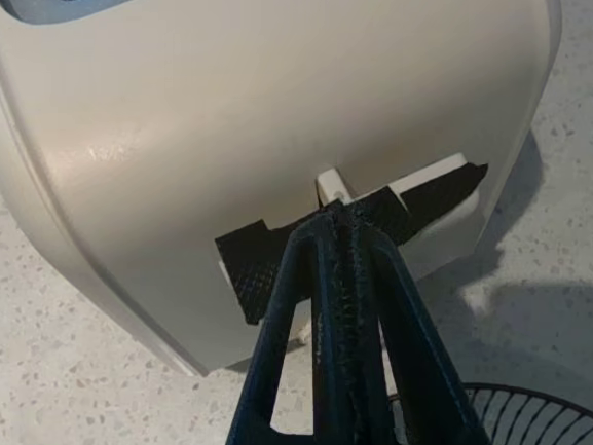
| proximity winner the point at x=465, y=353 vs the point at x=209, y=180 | The point at x=209, y=180 |
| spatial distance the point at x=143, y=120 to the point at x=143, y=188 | 1.3 centimetres |
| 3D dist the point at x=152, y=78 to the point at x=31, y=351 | 19.5 centimetres |
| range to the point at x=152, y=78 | 12.7 centimetres |
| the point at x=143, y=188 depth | 12.6 centimetres |
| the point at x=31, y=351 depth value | 27.9 centimetres |
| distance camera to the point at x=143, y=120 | 12.5 centimetres |
